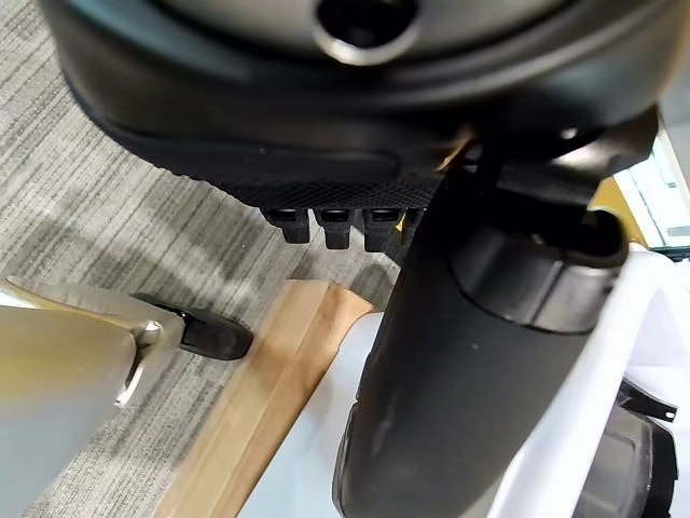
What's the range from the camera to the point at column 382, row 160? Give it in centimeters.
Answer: 6 centimeters.
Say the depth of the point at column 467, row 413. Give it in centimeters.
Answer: 9 centimeters.
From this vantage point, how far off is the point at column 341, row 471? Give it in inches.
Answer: 5 inches.
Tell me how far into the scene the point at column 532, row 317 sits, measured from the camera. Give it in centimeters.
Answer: 7 centimeters.
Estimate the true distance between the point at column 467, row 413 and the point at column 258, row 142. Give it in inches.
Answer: 3 inches.
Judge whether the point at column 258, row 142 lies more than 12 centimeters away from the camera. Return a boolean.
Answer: False
